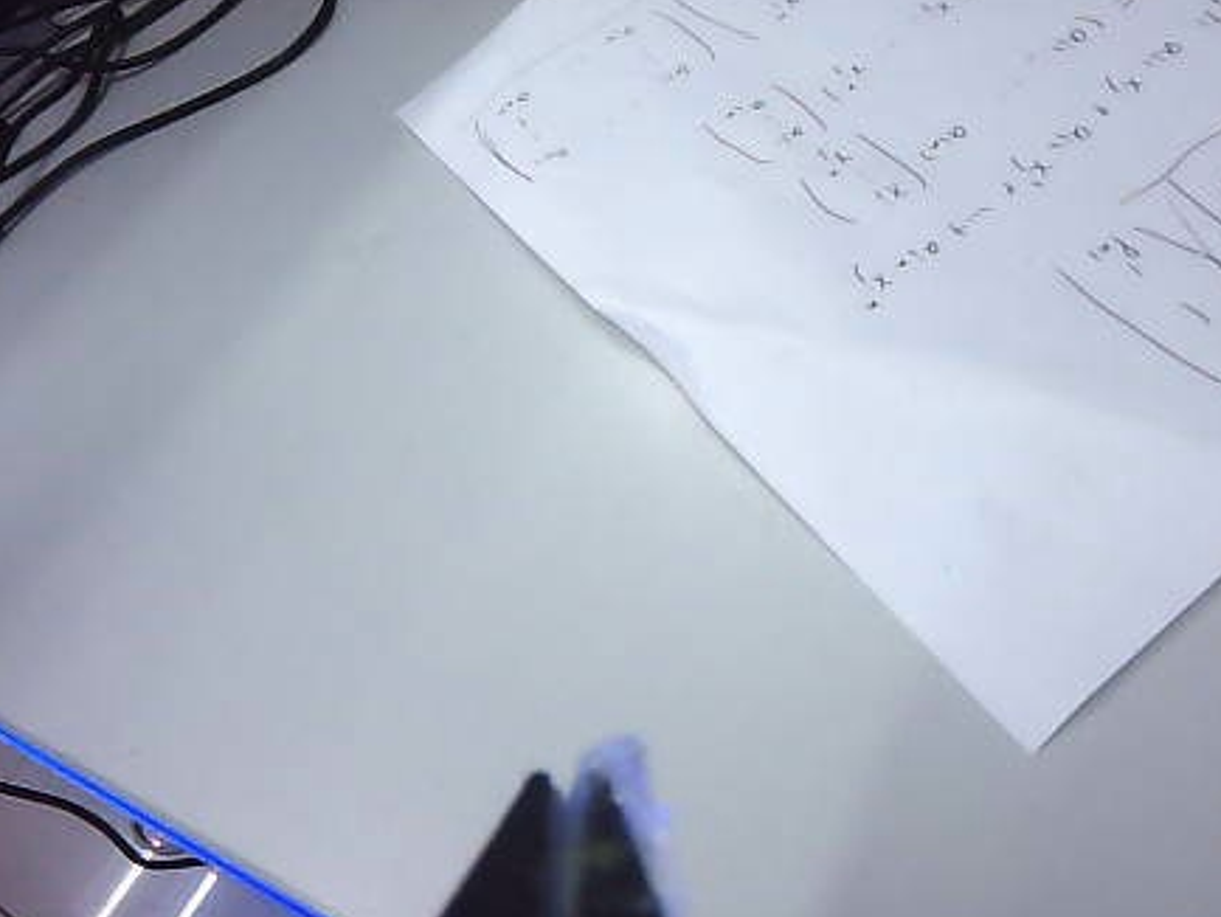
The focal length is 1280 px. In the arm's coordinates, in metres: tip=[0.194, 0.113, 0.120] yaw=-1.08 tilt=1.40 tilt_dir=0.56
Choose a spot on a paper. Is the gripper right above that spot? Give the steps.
Paper: at (1047, 167)
Where the gripper would land: below the picture
Offset right in the picture ≈ 0.049 m
Offset up in the picture ≈ 0.180 m
Picture right, in the arm's axes = (cos(yaw), sin(yaw)) = (cos(-1.08), sin(-1.08)) = (0.471, -0.882)
Picture up, in the arm's axes = (-sin(yaw), cos(yaw)) = (0.882, 0.471)
Move = offset right · picture right + offset up · picture up = 0.049 · (0.471, -0.882) + 0.180 · (0.882, 0.471) = (0.182, 0.042) m
New position = tip + move = (0.194, 0.113) + (0.182, 0.042) = (0.376, 0.155) m
Distance to move = √(0.182² + 0.042²) = 0.187 m
Lined up (within 0.02 m)? 0.187 ≥ 0.02, so no
